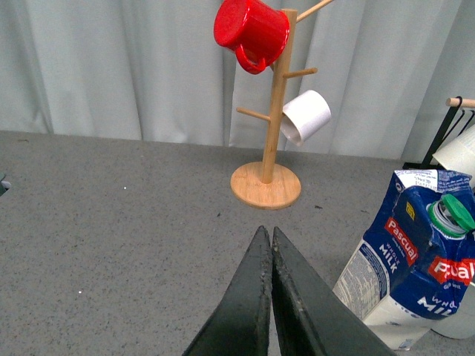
<question>Answer up or down. In the frame, which way is the red mug from the cup?</question>
<answer>Up.</answer>
<question>Is the cup narrow enough for the jaws at an opening of 9.4 centimetres? (yes/no)</question>
<answer>Yes.</answer>
